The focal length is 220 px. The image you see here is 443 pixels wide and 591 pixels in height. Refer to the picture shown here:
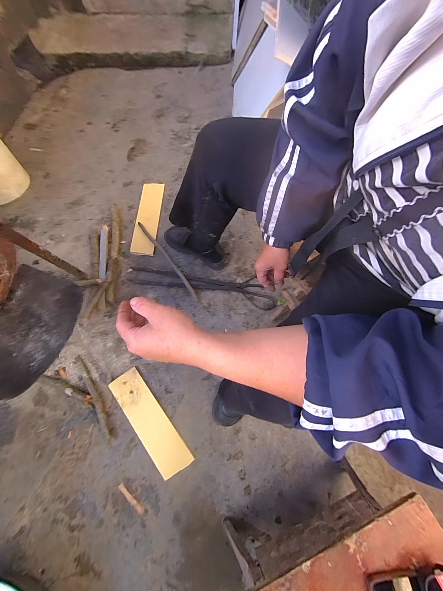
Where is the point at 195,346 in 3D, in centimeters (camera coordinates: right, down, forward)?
(-2.6, 5.1, 22.2)

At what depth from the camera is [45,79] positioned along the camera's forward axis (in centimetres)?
129.6

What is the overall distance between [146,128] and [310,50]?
1.015 meters

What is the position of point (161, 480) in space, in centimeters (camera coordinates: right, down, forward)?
(-15.2, 47.3, 56.8)

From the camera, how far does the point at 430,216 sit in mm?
176

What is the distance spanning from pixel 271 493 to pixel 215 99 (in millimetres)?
1522

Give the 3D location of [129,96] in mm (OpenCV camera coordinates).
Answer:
(-453, -978, 1092)

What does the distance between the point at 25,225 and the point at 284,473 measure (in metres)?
1.193

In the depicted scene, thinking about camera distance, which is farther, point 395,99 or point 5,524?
point 5,524

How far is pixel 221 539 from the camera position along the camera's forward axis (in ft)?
1.727

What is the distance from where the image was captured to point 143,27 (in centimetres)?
120.9

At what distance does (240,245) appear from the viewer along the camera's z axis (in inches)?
31.12

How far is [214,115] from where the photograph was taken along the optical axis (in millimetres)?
1040

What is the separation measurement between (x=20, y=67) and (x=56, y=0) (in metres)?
0.418

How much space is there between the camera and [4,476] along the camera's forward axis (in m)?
0.575

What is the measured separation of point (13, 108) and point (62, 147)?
370 millimetres

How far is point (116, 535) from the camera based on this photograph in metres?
0.530

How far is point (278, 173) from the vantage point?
332 millimetres

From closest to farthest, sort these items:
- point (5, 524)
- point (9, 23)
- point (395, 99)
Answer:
point (395, 99) → point (5, 524) → point (9, 23)

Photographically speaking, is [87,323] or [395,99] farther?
[87,323]

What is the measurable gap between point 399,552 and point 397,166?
1.781 ft

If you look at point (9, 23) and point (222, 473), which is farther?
point (9, 23)

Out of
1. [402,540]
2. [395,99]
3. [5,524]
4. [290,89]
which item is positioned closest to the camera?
[395,99]
